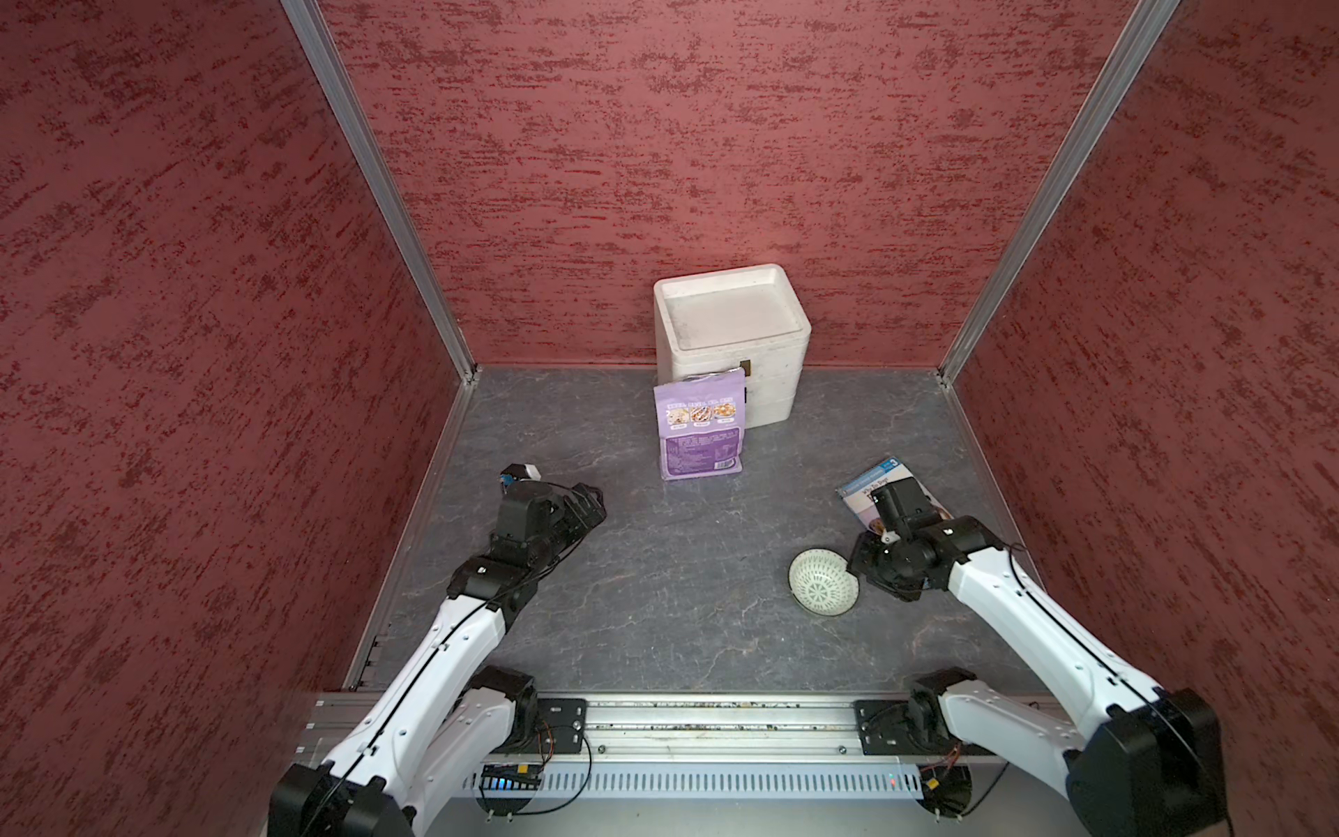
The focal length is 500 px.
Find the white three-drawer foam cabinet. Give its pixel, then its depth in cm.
(757, 321), 98.9 cm
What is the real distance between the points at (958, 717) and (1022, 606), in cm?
21.8
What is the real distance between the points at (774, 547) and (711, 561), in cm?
12.1
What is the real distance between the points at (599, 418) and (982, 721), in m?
0.846
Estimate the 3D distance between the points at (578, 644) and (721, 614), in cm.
24.3
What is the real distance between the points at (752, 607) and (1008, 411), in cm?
67.9
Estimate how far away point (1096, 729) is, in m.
0.405
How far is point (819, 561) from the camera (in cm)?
88.7
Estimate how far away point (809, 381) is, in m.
1.213
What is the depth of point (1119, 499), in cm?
78.3
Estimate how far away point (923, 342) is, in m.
1.210
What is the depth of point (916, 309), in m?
1.132
